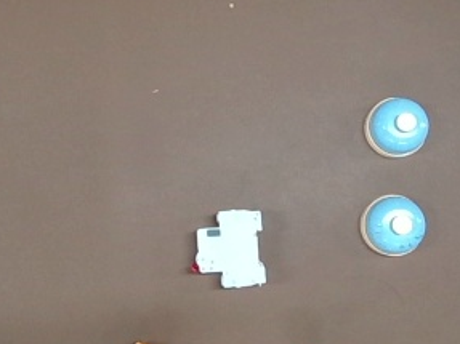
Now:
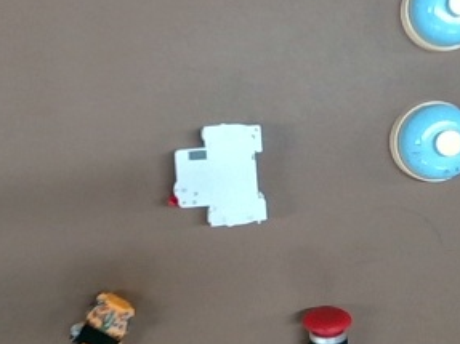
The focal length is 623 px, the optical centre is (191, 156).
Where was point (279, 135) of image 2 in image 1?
[275, 219]
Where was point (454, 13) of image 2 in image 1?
[401, 130]
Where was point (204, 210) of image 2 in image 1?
[218, 275]
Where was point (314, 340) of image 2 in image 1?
out of view
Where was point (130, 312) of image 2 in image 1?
out of view
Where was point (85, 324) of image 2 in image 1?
out of view
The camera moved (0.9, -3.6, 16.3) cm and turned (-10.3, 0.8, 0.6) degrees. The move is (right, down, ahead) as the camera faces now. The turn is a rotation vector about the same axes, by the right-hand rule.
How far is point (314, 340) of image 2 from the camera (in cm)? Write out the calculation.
In image 1: out of view, so can't triangulate
Estimated depth ~ 48.0 cm
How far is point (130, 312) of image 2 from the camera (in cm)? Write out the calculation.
In image 1: out of view, so can't triangulate
Estimated depth ~ 49.3 cm
